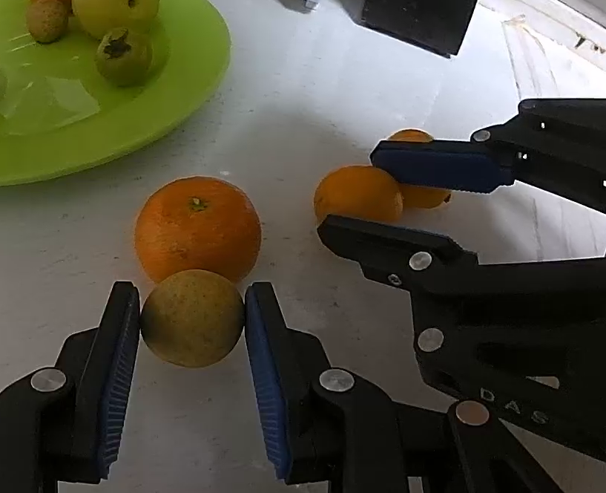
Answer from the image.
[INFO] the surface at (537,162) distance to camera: 15 cm
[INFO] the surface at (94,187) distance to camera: 17 cm
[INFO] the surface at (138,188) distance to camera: 18 cm
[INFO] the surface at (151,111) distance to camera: 19 cm
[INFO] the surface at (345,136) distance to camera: 23 cm
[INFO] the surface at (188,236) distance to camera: 14 cm
